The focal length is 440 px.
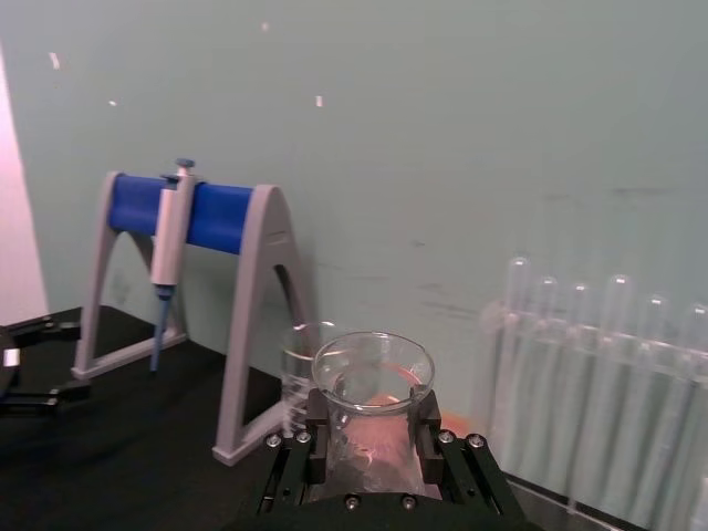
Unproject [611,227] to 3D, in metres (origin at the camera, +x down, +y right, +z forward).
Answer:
(-0.030, 0.206, 0.342)

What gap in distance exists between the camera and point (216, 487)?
40.7 centimetres

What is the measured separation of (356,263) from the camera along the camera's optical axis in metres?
0.494

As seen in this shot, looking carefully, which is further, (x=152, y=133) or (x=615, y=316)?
(x=152, y=133)

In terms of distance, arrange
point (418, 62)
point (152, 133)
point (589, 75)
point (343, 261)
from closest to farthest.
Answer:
point (589, 75)
point (418, 62)
point (343, 261)
point (152, 133)

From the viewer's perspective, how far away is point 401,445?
14.2cm

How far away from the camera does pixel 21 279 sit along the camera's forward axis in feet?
3.276

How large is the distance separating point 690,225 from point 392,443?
30.3cm

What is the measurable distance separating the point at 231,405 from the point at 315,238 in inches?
8.18

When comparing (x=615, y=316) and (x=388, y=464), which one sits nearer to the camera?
(x=388, y=464)

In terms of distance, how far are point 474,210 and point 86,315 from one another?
1.669ft

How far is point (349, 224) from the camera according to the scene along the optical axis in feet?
1.601

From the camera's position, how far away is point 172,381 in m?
0.589

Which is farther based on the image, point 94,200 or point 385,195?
point 94,200

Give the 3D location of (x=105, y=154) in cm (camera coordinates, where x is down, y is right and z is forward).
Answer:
(-19.4, -42.7, 75.2)

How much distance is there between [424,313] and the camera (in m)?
0.457

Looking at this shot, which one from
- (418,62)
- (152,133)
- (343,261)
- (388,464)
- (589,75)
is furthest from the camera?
(152,133)

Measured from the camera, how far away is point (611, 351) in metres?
0.352

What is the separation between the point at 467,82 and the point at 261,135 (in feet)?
0.860

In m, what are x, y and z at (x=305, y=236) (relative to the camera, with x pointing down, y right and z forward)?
(-0.036, -0.055, 0.529)

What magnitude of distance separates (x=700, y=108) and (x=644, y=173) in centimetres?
5.1

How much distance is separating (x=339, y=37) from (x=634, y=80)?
0.273 metres

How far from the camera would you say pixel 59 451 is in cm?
44.6
